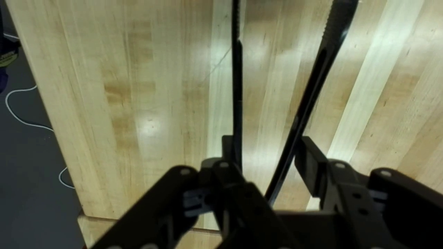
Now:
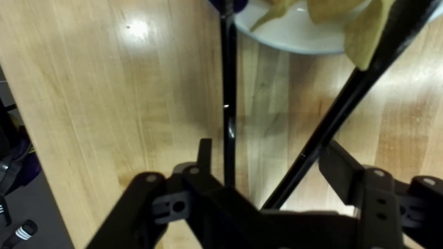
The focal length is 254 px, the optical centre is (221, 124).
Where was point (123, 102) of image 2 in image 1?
[113, 18]
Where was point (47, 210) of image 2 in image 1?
out of view
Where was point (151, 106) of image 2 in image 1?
[137, 24]
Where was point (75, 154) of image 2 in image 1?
[65, 61]
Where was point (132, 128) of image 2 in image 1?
[119, 42]
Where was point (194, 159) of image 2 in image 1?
[170, 73]
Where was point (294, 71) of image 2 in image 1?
[251, 8]
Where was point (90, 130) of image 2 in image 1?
[81, 40]
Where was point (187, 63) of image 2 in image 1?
out of view
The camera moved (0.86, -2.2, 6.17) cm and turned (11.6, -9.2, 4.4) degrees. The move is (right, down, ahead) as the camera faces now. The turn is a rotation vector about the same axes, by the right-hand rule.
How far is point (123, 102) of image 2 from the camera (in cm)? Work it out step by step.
Match in image 1: (113, 18)
Lens distortion: small
With the camera's turn undone = (113, 18) rotated by (-11.6, 9.2, -4.4) degrees = (158, 84)
Shift in x = 158 − 123 = 35 px
Pixels from centre = 158 − 221 = -63 px
Depth = (focal length × move right − pixels from centre × move ahead) ÷ shift = (254 × 0.86 − (-63) × 6.17) ÷ 35 = (218.44 − (-388.71)) ÷ 35 = 607.15 ÷ 35 = 17.3 cm
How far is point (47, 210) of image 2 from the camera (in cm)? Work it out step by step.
Match in image 1: out of view, so can't triangulate
Depth by eye ≈ 169.4 cm
